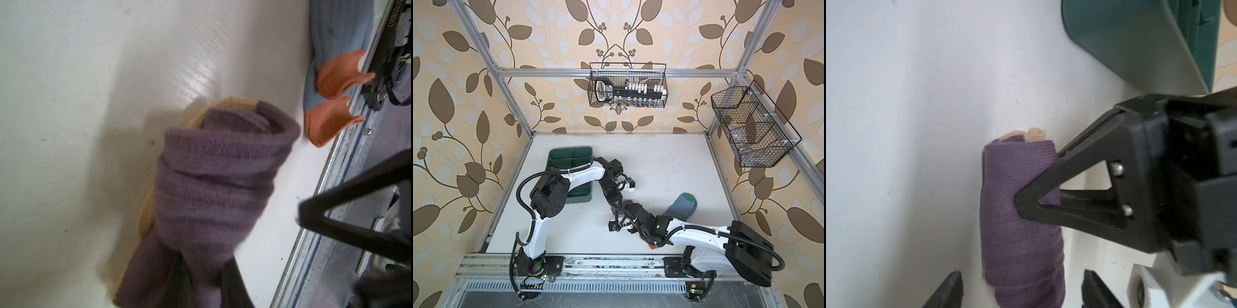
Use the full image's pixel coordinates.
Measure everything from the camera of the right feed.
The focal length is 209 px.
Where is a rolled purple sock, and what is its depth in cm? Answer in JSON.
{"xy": [1017, 261], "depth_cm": 13.0}
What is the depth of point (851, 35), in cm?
9.5
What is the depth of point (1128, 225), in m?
0.107
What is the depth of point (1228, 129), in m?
0.065
